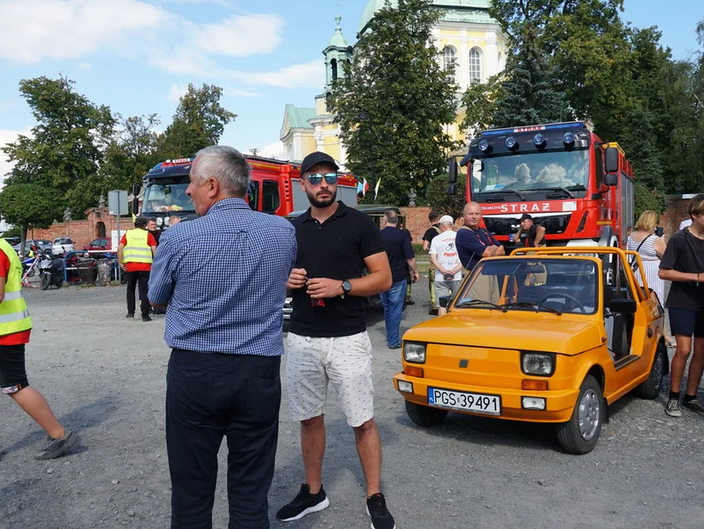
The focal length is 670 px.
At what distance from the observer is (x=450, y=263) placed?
9.81 metres

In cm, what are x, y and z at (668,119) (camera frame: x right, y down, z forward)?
(2209, -1013, 4750)

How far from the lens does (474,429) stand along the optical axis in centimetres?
585

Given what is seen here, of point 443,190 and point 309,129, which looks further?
point 309,129

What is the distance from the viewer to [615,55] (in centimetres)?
3420

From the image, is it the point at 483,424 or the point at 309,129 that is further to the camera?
the point at 309,129

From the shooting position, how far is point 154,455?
5.21 m

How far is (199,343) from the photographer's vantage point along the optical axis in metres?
2.69

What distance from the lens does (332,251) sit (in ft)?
12.6

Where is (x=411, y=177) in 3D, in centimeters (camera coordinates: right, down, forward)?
(353, -516, 3988)

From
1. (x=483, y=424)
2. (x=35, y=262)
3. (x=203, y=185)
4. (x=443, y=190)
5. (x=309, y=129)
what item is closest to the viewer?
(x=203, y=185)

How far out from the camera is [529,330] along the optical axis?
5.31 metres

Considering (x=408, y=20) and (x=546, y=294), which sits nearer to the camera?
(x=546, y=294)

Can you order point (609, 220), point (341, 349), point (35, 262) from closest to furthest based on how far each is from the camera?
point (341, 349) < point (609, 220) < point (35, 262)

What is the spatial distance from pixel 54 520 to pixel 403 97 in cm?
3648

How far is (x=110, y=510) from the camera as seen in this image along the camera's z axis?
4201 mm

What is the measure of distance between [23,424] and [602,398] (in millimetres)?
5130

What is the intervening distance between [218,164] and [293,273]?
969 mm

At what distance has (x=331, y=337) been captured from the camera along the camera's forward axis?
12.7 feet

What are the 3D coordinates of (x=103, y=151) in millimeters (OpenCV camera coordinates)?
(-19012, -8625, 50769)

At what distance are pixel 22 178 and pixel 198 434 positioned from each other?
58545mm

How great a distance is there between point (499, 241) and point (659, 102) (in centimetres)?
4236

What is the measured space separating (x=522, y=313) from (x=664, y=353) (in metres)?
2.42
